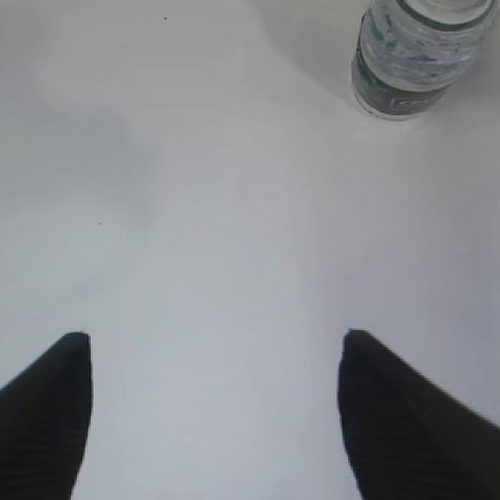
(1) What is the projected distance from the fingertips to the bottle along the approach direction?
Solution: 5.6 inches
(2) Need to know: does aligning with the bottle require a leftward move of the jaws?
Solution: No
